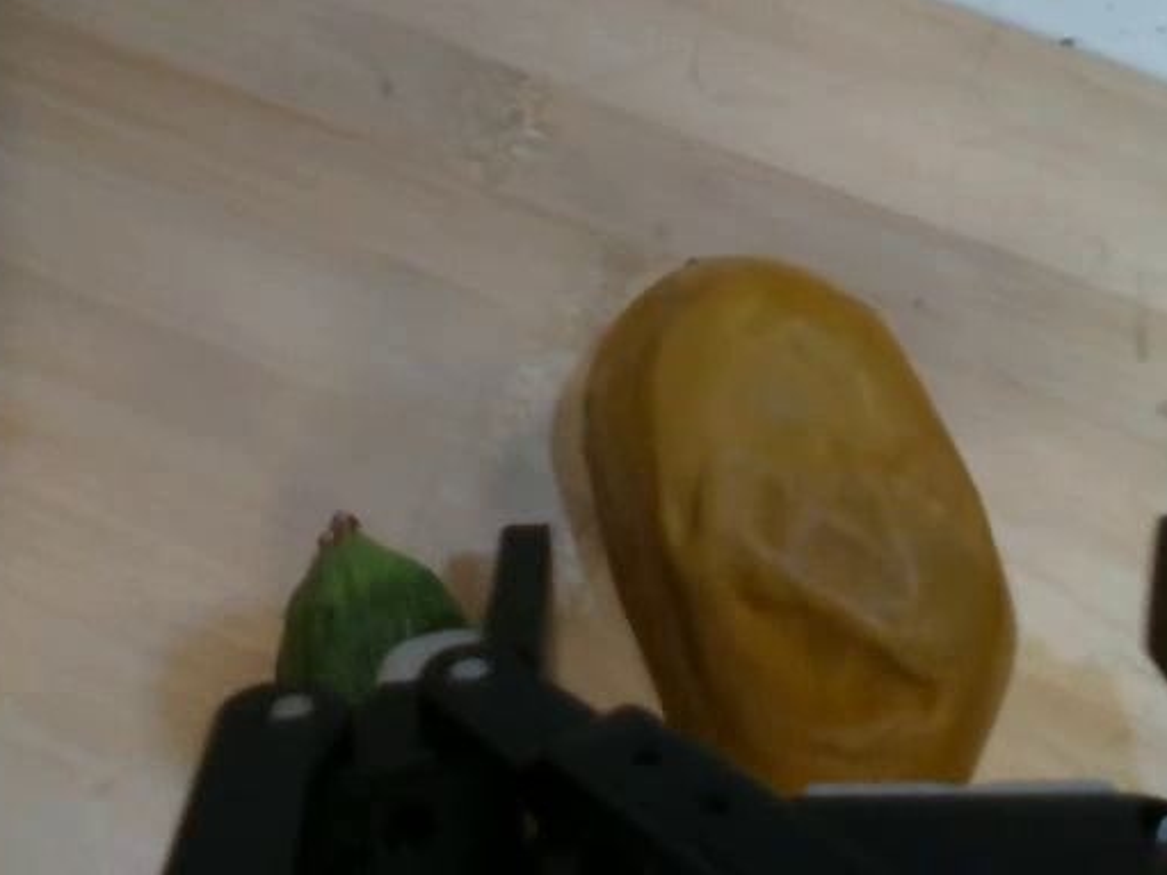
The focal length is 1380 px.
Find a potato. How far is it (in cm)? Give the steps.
Pixel: (809, 579)
Edges: (620, 589), (967, 474)
Apparent span = √((967 − 620)² + (589 − 474)²) = 366 px
True span ≈ 5.4 cm
Depth = focal length × true span ÷ apparent span = 1380 × 5.4 ÷ 366 = 20.4 cm
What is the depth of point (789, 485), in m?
0.192
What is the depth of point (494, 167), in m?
0.268
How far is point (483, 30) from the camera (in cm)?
27.7
